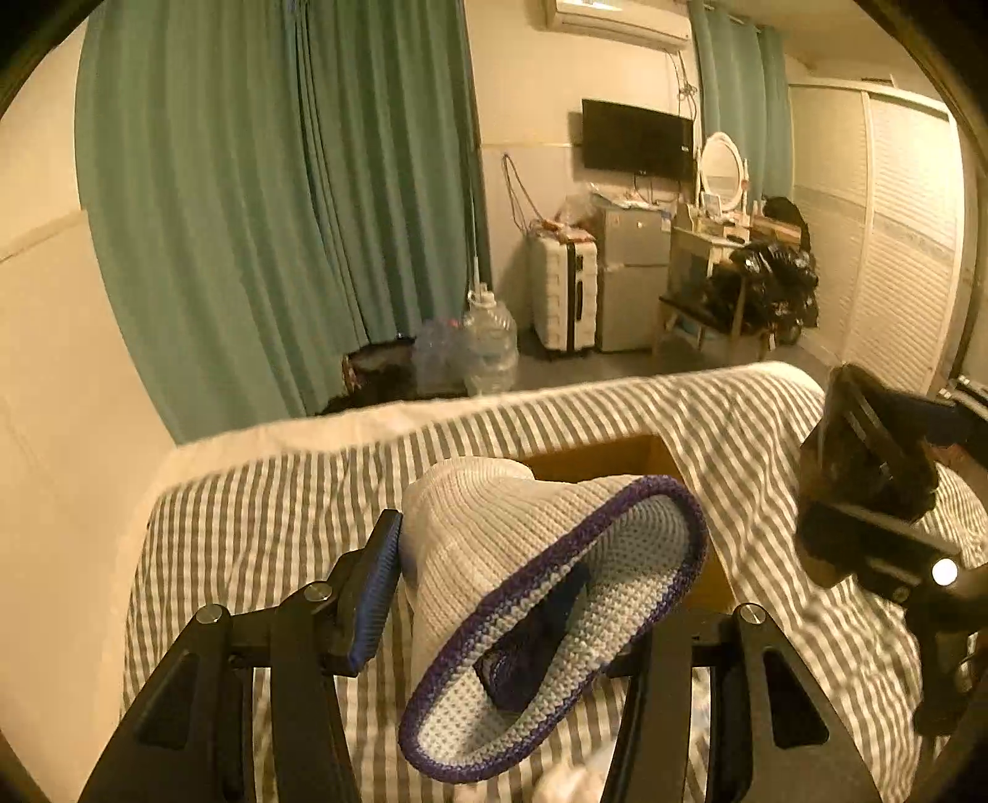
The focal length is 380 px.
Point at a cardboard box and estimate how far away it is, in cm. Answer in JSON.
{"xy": [643, 453], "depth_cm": 35.3}
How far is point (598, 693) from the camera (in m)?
0.263
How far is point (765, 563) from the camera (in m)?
0.286
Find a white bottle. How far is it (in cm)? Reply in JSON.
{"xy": [488, 324], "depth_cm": 164.5}
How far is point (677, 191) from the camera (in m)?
1.763
